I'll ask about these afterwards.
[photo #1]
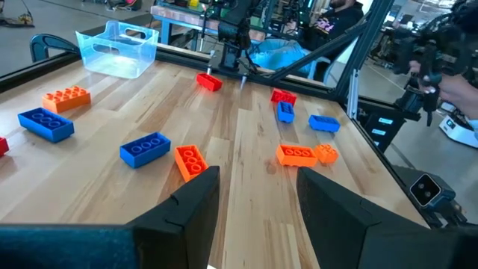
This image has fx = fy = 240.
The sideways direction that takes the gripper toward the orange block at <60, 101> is left.
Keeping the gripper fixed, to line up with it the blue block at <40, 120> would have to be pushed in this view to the right.
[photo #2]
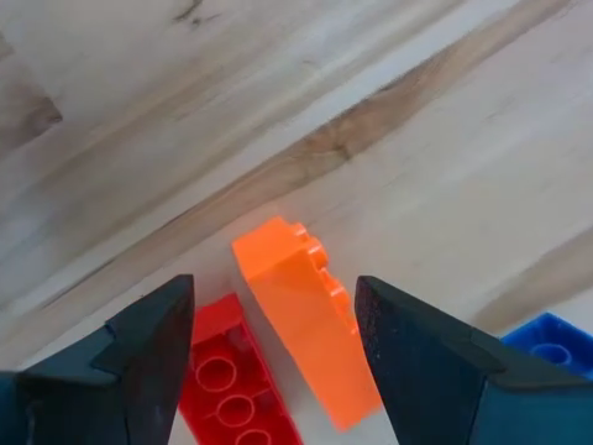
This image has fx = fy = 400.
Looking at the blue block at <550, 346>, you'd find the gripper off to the left in this shot.
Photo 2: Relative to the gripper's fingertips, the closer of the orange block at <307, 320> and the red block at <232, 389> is the orange block.
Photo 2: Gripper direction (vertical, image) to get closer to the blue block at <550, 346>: down.
